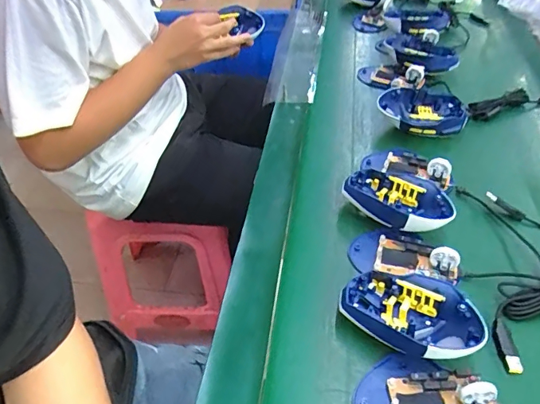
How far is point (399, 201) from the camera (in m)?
0.487
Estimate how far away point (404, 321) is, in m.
0.385
